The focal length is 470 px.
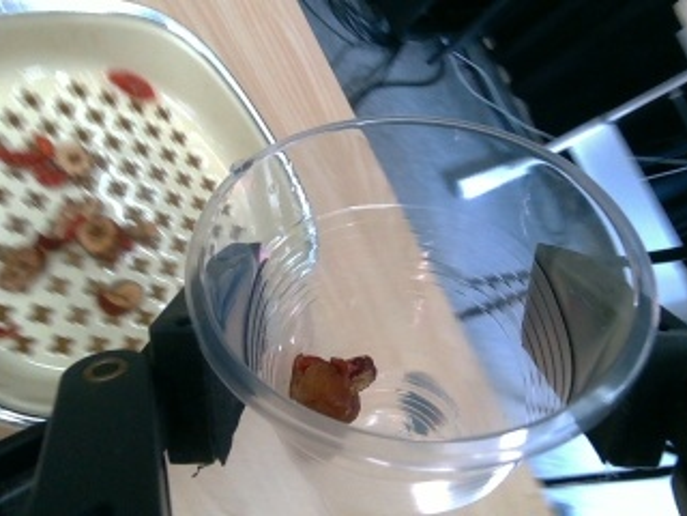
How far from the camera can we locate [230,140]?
21.4cm

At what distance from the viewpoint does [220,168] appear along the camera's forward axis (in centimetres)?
21.8

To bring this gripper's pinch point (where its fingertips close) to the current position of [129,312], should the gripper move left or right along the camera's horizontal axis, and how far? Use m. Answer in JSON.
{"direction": "left", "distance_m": 0.090}

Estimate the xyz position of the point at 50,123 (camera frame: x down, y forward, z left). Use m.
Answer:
(-0.052, 0.181, 0.113)

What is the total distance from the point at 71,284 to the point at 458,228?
0.444ft

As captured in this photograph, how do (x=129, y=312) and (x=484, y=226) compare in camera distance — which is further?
(x=129, y=312)

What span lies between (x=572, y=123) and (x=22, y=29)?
205.0 centimetres

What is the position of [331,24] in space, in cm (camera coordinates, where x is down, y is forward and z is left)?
(-74.3, 148.1, 3.7)

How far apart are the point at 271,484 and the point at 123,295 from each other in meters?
0.18

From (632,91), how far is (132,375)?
206.0 centimetres

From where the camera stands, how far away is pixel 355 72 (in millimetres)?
1470

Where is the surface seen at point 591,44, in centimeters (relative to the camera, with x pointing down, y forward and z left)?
(-80.8, 174.0, -93.8)

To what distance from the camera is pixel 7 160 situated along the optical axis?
16.7cm

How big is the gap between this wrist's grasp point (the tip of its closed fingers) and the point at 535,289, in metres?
0.04

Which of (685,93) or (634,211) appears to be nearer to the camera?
(685,93)

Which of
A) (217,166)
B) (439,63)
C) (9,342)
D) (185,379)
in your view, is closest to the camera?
(185,379)

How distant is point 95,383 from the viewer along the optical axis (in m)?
0.07

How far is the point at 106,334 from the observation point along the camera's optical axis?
0.17m

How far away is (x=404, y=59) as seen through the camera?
65.15 inches

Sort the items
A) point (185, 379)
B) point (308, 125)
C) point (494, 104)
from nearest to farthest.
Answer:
point (185, 379)
point (308, 125)
point (494, 104)

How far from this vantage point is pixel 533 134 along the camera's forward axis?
6.427ft

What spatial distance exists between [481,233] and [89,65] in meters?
0.17

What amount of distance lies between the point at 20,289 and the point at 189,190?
2.99 inches

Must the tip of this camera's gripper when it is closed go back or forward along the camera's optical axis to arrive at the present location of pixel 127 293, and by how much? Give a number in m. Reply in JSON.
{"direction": "forward", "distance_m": 0.061}

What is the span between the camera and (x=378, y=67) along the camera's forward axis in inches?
61.06

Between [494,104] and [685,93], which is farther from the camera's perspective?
[494,104]

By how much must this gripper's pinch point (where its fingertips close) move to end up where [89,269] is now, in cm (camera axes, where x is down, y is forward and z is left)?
(-0.2, 5.9, 10.3)
